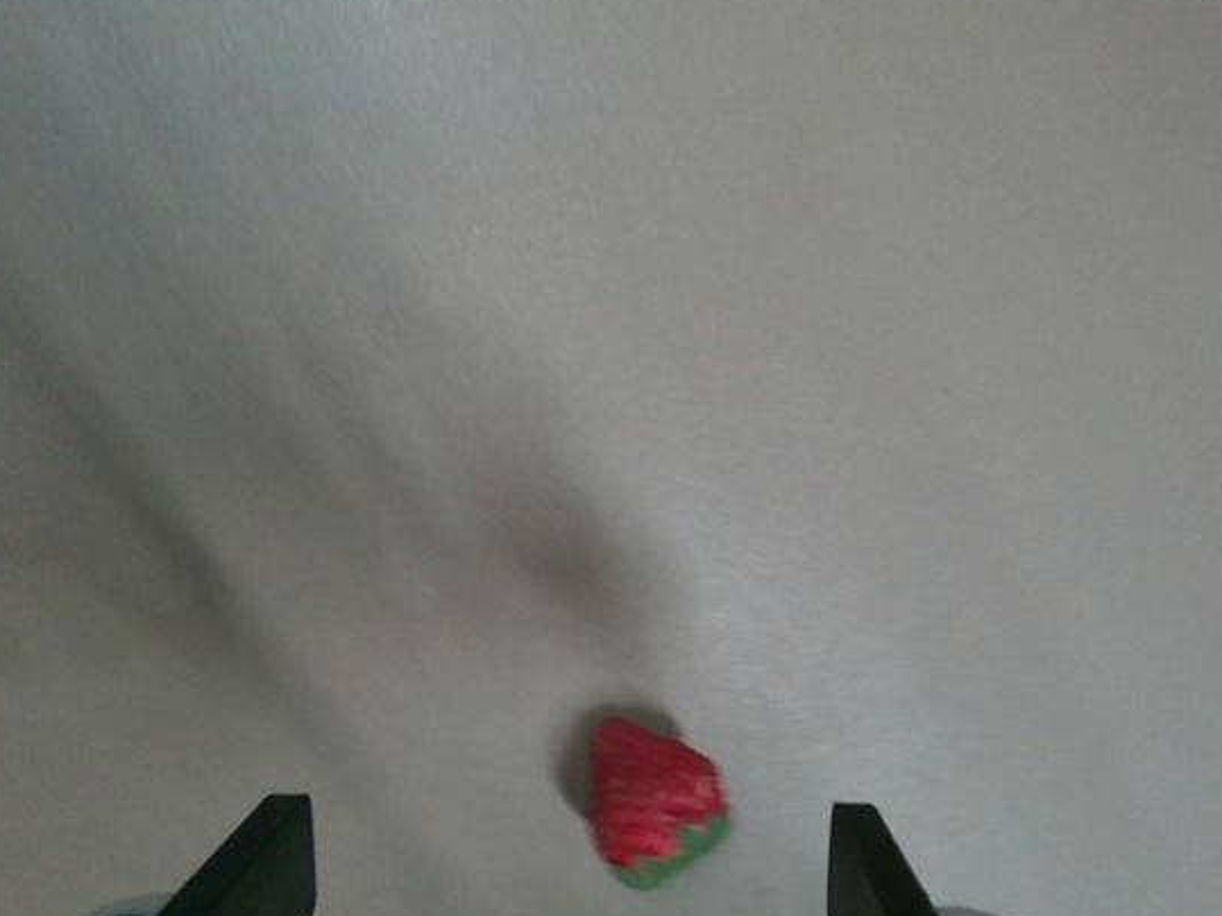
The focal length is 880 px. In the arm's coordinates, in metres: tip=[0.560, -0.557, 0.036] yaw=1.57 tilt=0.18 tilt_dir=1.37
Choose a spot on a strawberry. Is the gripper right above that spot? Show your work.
Strawberry: pixel (658, 806)
Going straight down, the gripper lands at: (552, 762)
Error right in the picture ≈ 0.020 m
Error up in the picture ≈ 0.000 m
Picture right, in the arm's axes = (cos(yaw), sin(yaw)) = (cos(1.57), sin(1.57)) = (0.001, 1.000)
Picture up, in the arm's axes = (-sin(yaw), cos(yaw)) = (-1.000, 0.001)
Move = error right · picture right + error up · picture up = 0.020 · (0.001, 1.000) + 0.000 · (-1.000, 0.001) = (0.000, 0.020) m
Target = tip + move = (0.560, -0.557) + (0.000, 0.020) = (0.560, -0.537) m
Distance to move = √(0.000² + 0.020²) = 0.02000 m
Lined up (within 0.02 m)? 0.02000 ≥ 0.02, so no
